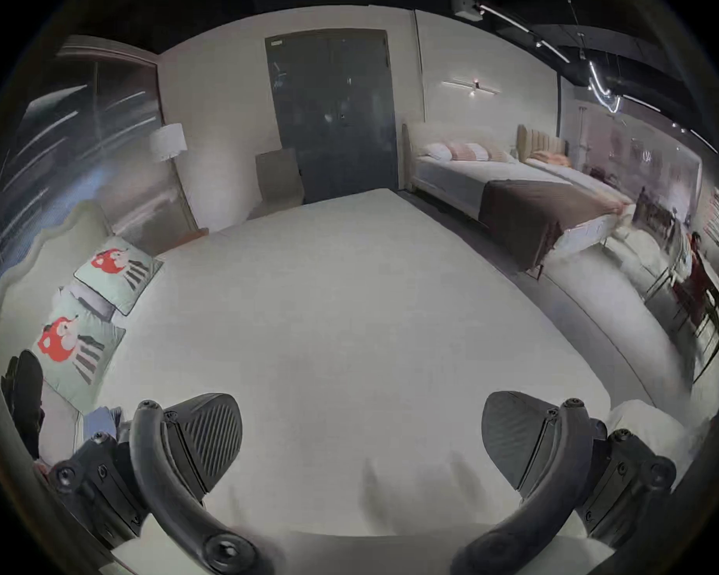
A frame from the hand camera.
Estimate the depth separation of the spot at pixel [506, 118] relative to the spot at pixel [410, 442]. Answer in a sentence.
The camera's distance to the spot at pixel [506, 118] is greater than its distance to the spot at pixel [410, 442] by 2.14 m.

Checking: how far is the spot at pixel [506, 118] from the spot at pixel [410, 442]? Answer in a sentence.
Going straight from the spot at pixel [506, 118] to the spot at pixel [410, 442] covers 4.46 m.

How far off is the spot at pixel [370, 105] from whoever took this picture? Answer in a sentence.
The z-distance from the camera to the spot at pixel [370, 105] is 2.12 m.

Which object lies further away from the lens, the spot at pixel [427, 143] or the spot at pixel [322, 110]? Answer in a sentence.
Between the spot at pixel [427, 143] and the spot at pixel [322, 110], the one lying at greater depth is the spot at pixel [427, 143].

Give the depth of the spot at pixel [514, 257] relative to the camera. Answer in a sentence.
The spot at pixel [514, 257] lies at roughly 1.37 m from the camera.

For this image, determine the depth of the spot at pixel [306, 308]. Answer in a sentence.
The z-distance from the camera to the spot at pixel [306, 308] is 0.57 m.

